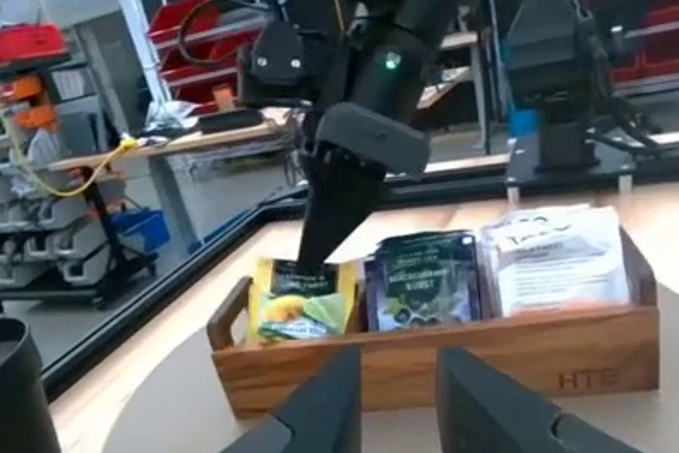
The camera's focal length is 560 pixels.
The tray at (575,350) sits 20 centimetres from the gripper's fingertips.
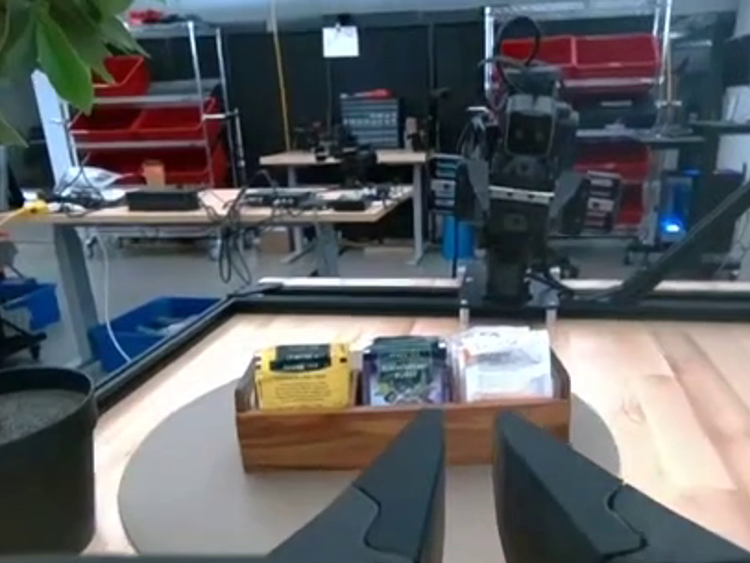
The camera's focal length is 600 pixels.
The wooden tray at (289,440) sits 35 centimetres from the gripper's fingertips.
